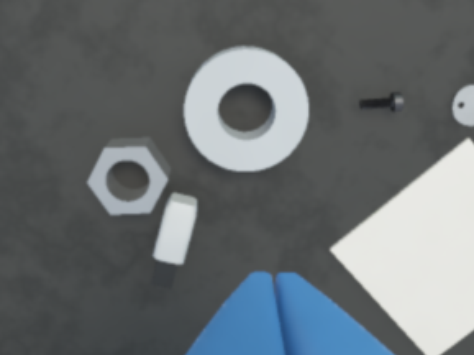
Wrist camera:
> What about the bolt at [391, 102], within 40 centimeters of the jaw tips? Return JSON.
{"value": true}
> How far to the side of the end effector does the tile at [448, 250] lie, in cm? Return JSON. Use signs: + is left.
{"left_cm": -12.9}
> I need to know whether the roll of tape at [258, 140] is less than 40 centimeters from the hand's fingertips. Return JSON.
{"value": true}
